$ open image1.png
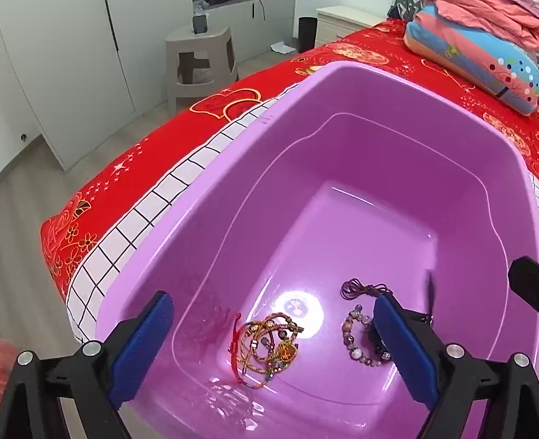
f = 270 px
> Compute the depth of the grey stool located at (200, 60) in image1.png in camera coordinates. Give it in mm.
Close to 1210 millimeters.
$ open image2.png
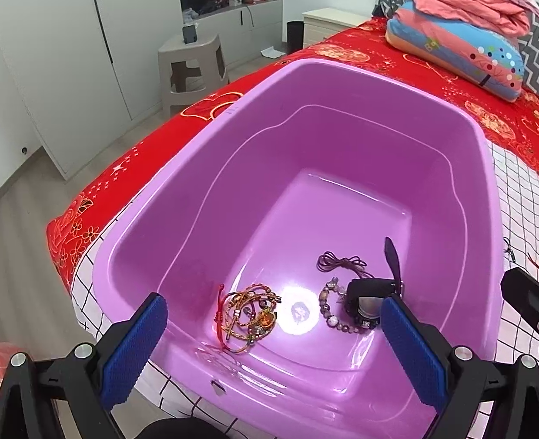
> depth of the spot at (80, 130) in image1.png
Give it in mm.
1083 millimeters or so.
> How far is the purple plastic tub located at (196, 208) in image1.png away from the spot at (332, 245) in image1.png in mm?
About 231 millimeters, straight-line.
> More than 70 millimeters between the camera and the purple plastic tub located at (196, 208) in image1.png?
Yes.
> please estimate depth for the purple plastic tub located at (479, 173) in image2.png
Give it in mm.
Approximately 197 millimeters.
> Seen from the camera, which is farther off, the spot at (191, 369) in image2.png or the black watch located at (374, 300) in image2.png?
That would be the black watch located at (374, 300) in image2.png.
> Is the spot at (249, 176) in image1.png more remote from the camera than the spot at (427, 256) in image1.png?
No.
